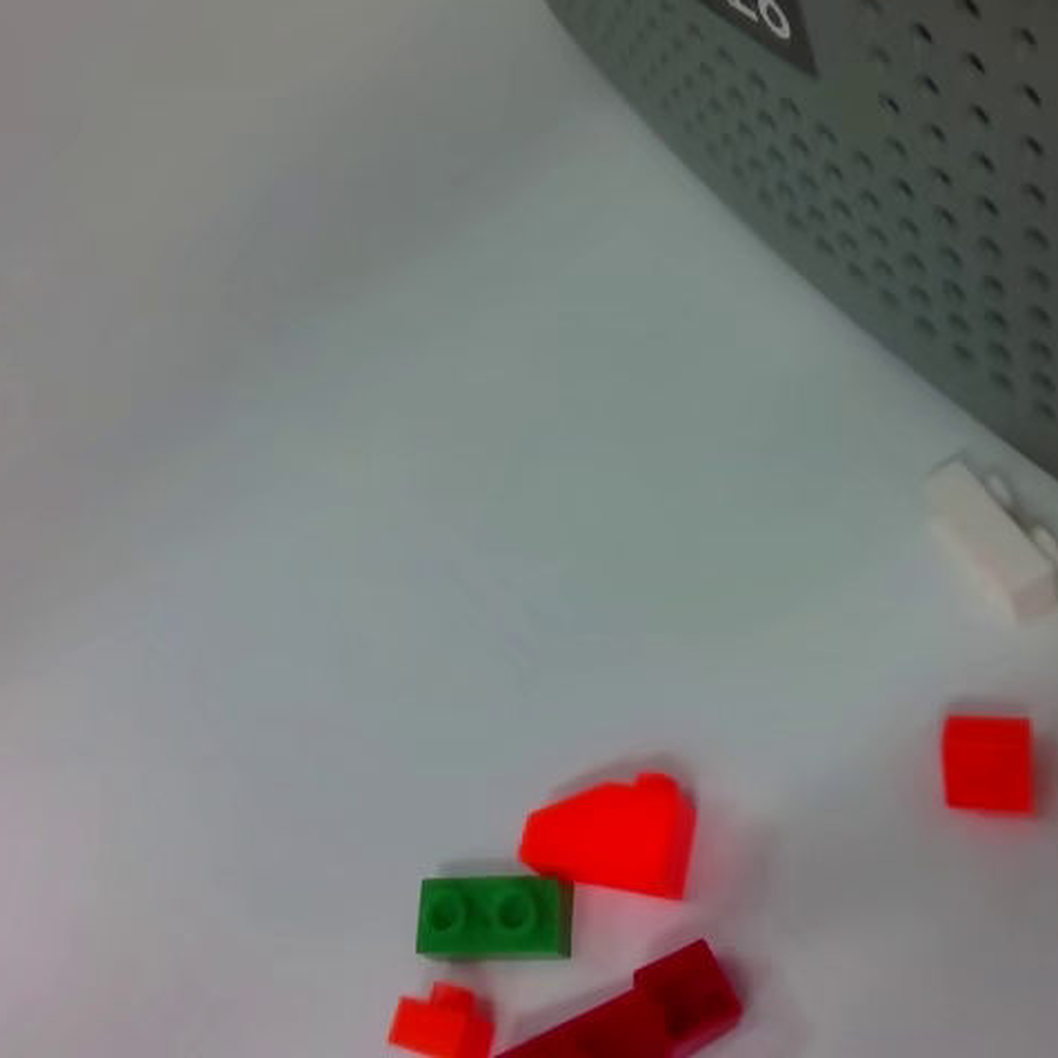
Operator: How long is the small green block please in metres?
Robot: 0.033m
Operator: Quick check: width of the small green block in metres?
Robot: 0.016m
